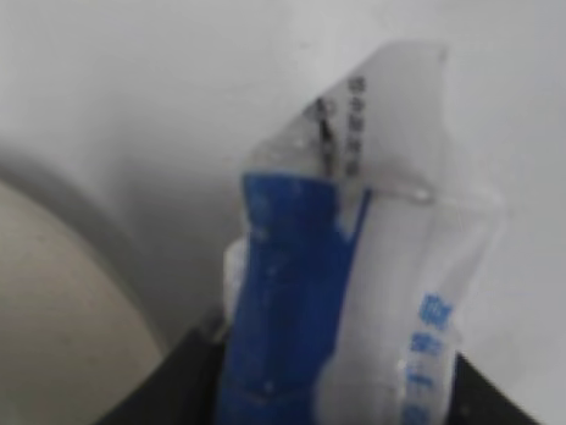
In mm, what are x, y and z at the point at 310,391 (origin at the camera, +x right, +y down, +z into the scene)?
(4, 23, 78)

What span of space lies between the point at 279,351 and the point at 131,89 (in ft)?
0.363

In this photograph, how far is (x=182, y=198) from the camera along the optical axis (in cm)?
17.7

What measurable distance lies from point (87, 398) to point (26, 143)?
0.245 ft

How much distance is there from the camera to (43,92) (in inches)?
6.22

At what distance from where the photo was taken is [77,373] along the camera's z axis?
175 mm

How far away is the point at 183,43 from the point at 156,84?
0.046 feet

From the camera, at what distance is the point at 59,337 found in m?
0.171

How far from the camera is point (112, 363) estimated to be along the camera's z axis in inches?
7.00

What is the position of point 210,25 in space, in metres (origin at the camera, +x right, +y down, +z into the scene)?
(-0.021, -0.053, 0.170)

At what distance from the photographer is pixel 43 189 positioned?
0.535ft

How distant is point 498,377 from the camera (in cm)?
22.0

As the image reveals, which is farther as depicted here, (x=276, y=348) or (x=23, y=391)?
(x=23, y=391)

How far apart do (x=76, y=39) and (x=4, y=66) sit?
0.062 feet

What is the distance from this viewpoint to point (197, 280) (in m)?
0.185

